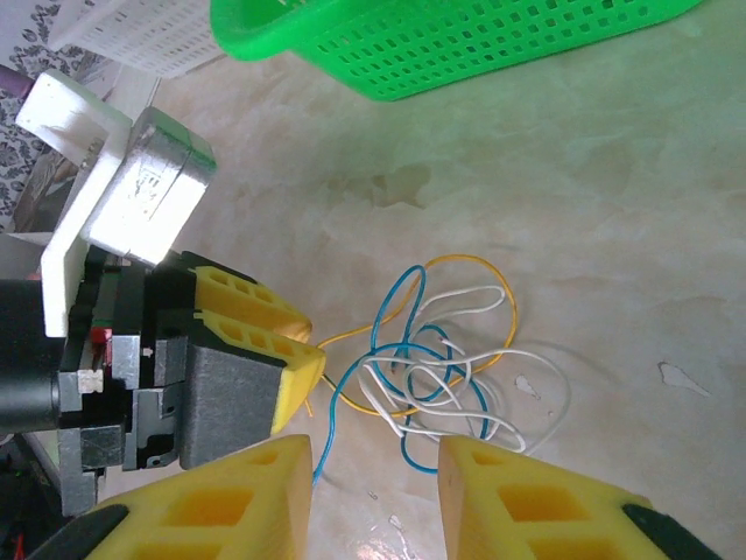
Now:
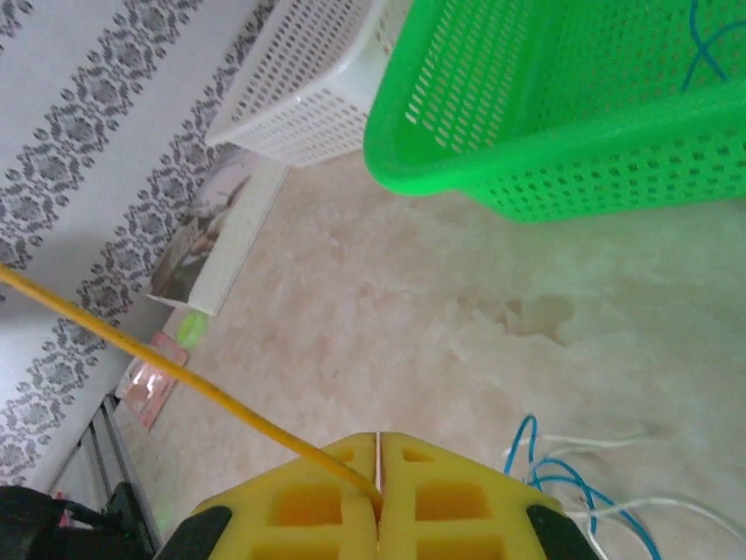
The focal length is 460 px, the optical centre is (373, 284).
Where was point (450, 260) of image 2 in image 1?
[321, 148]
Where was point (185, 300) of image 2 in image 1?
[53, 229]
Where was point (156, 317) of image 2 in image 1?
[27, 261]
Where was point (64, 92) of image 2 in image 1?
out of view
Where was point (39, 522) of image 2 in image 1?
moved
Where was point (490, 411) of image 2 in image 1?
[360, 278]
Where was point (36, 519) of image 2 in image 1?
moved
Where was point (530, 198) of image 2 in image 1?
[381, 64]
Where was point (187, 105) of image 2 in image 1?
[25, 12]
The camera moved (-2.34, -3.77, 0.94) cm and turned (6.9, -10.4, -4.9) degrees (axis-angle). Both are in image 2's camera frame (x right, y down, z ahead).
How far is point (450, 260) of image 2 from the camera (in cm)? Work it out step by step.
Same point in image 1: (321, 148)
Lens distortion: small
Without the rotation = (321, 148) rotated by (-6.9, 10.4, 4.9) degrees = (414, 206)
Disparity in y = 206 - 260 = -54 px
Pixels from centre = 206 - 284 = -78 px
Depth = (focal length * move down - pixels from centre * move ahead) / disparity = (460 * (-3.77) - (-78) * 0.94) / (-54) = (-1734.2 - (-73.32)) / (-54) = -1660.88 / (-54) = 30.8 cm
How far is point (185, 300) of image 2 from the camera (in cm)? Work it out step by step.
Same point in image 1: (53, 229)
Lens distortion: small
Without the rotation = (53, 229) rotated by (-6.9, 10.4, 4.9) degrees = (169, 266)
Disparity in y = 266 - 300 = -34 px
Pixels from centre = 266 - 284 = -18 px
Depth = (focal length * move down - pixels from centre * move ahead) / disparity = (460 * (-3.77) - (-18) * 0.94) / (-34) = (-1734.2 - (-16.92)) / (-34) = -1717.28 / (-34) = 50.5 cm
